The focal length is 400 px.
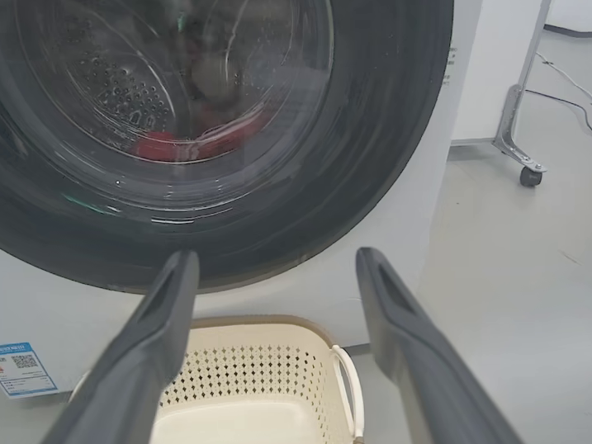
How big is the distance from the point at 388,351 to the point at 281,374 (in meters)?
0.478

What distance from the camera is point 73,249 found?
0.362 meters

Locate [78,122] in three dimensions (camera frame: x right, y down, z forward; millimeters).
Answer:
(-216, -98, 384)

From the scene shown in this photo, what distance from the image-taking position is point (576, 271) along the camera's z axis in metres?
0.806

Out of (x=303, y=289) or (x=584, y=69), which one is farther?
(x=584, y=69)

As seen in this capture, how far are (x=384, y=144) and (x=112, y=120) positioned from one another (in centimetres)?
27.6

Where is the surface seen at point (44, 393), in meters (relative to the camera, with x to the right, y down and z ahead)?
(-0.330, 0.227, 0.504)

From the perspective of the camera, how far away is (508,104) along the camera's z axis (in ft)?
3.590

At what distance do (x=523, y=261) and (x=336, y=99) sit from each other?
653mm

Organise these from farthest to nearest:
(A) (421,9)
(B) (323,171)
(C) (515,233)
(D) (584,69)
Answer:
(D) (584,69) > (C) (515,233) > (B) (323,171) > (A) (421,9)

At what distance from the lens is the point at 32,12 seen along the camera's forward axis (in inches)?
12.37

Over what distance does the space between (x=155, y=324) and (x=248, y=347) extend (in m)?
0.447

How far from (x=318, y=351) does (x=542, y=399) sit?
13.55 inches

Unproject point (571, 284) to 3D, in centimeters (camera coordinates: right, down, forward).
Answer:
(51.5, 11.8, 77.3)

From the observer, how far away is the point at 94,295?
17.00 inches

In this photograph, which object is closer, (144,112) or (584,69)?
(144,112)

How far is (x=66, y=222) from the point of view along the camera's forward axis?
356 millimetres

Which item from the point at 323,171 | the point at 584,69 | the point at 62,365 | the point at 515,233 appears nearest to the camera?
the point at 323,171

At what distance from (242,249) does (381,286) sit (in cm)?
31.5

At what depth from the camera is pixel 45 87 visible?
0.353 m

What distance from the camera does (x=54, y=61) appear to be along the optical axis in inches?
13.73

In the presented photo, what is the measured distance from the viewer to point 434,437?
62 millimetres

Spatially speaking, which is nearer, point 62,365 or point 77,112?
point 77,112
